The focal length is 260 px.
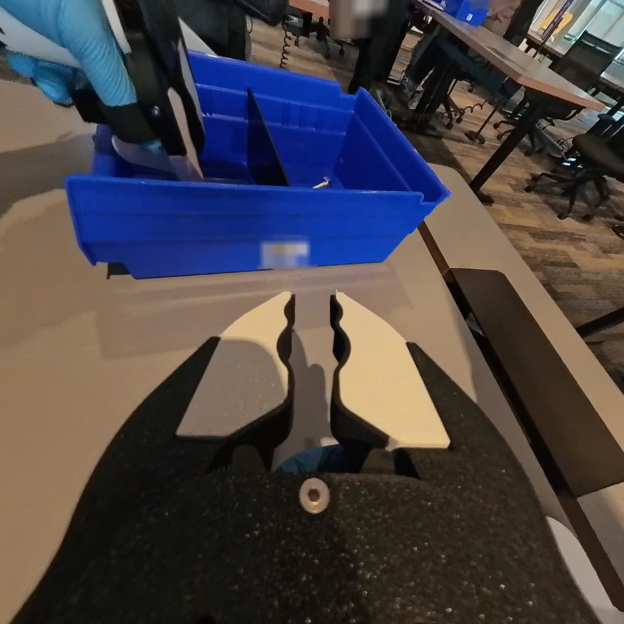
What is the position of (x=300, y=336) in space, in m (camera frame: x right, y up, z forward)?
(-0.011, -0.023, 0.241)

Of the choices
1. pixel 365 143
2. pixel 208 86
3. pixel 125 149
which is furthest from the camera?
pixel 365 143

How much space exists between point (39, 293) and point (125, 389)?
108mm

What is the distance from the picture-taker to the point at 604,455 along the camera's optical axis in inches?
10.07

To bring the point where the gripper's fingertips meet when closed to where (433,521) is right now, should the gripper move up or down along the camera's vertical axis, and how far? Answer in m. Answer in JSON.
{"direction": "down", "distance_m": 0.046}

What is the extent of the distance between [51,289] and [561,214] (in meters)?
3.46

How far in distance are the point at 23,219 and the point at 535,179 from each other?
146.59 inches

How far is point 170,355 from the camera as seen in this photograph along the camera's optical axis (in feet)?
0.67

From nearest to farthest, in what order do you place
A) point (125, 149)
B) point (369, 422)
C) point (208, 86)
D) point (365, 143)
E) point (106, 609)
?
point (106, 609) → point (369, 422) → point (125, 149) → point (208, 86) → point (365, 143)

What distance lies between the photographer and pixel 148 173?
0.949 ft

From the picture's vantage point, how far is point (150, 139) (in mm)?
196

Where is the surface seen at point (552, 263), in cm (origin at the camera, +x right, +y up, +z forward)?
(181.0, 36.3, 196.9)

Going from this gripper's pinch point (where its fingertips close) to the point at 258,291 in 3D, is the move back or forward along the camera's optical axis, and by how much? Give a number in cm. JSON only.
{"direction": "forward", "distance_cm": 11.2}

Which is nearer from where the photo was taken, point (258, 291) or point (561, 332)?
point (258, 291)

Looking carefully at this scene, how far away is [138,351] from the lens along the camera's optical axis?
199 mm

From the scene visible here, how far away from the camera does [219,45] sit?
1.33m

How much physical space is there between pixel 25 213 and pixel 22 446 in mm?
207

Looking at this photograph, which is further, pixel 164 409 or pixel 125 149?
pixel 125 149

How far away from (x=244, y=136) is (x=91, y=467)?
0.36 m

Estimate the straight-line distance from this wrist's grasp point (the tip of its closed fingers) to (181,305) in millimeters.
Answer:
142

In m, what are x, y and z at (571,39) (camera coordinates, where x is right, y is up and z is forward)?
(4.334, 4.556, 4.372)

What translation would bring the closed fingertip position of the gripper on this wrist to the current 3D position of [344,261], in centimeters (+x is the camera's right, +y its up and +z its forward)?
(3.6, 4.9, 15.1)

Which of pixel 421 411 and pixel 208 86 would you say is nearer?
pixel 421 411

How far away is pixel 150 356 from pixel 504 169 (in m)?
3.67

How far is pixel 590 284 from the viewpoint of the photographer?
6.380ft

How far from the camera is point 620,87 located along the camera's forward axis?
266.1 cm

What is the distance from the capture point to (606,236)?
8.253 ft
